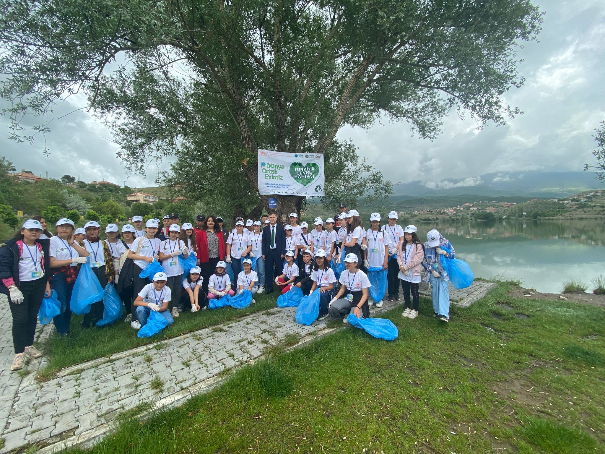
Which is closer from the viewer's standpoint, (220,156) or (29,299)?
(29,299)

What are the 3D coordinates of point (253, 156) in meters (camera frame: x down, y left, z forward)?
(-2.32, 1.60, 8.06)

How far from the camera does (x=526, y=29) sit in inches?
319

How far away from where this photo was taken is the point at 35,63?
497cm

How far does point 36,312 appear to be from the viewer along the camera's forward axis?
366 centimetres

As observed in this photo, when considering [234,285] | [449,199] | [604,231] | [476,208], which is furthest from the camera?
[449,199]

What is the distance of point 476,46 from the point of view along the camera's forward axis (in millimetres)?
7785

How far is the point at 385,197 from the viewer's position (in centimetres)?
1125

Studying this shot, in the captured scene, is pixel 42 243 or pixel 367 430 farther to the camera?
pixel 42 243

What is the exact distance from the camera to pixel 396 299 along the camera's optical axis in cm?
598

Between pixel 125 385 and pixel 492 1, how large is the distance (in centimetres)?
1268

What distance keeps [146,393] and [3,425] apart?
1.18 m

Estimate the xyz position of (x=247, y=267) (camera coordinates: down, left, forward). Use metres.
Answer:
(0.97, 1.34, 5.93)

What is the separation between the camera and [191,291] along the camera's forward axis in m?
5.25

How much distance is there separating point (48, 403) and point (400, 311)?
5.50 m

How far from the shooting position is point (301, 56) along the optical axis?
7.96m

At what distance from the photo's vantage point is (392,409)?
8.75 ft

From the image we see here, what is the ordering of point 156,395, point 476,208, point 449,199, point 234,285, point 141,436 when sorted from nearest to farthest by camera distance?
point 141,436
point 156,395
point 234,285
point 476,208
point 449,199

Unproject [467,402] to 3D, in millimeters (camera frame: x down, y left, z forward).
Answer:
(1997, -1879, 2799)

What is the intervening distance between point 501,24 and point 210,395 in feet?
40.8

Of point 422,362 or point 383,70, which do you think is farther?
point 383,70

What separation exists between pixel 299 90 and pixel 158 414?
9.63 meters

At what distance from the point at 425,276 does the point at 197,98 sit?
406 inches
